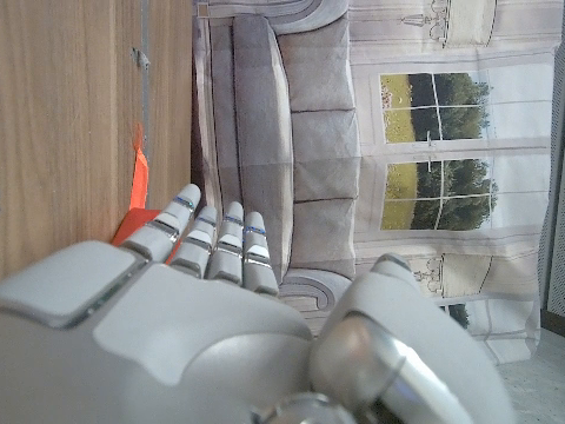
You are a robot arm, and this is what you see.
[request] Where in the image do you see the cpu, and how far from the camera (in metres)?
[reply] Not in frame
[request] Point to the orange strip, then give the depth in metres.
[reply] (138, 177), 0.311 m
